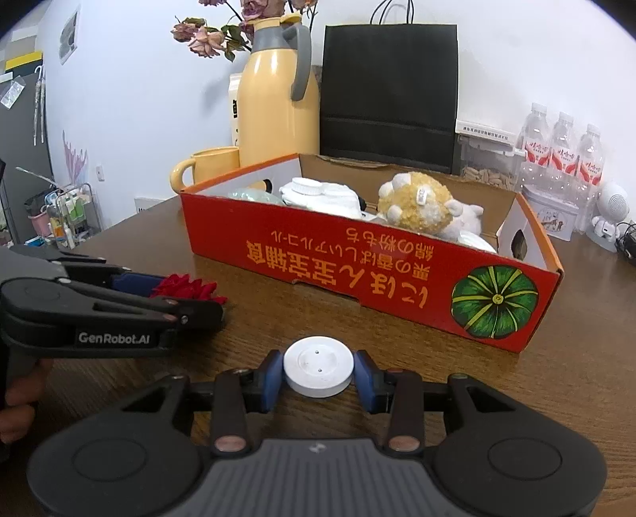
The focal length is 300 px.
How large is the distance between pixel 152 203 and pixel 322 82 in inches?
35.79

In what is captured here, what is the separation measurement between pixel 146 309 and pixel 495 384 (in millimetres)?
204

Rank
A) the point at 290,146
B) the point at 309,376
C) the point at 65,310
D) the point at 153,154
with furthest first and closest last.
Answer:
1. the point at 153,154
2. the point at 290,146
3. the point at 309,376
4. the point at 65,310

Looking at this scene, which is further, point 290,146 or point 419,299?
point 290,146

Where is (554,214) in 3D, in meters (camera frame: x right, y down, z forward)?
(0.392, -0.119, 0.364)

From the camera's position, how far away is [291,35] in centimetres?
33.1

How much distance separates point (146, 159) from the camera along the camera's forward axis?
95.7 cm

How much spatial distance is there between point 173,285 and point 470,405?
0.184 meters

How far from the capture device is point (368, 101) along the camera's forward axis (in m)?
0.453

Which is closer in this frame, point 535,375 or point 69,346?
point 69,346

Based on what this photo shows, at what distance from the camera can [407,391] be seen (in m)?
0.081

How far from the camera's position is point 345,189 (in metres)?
0.299

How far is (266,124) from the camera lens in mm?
403

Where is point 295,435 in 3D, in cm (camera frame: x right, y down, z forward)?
(-1.2, 7.6, 13.8)

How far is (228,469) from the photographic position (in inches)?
1.85

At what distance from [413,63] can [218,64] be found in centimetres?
58.0

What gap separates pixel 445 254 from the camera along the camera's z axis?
0.555 feet

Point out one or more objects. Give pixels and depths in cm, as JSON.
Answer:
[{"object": "black paper bag", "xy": [390, 92], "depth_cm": 42.5}, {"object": "white round disc", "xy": [318, 366], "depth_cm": 14.6}]
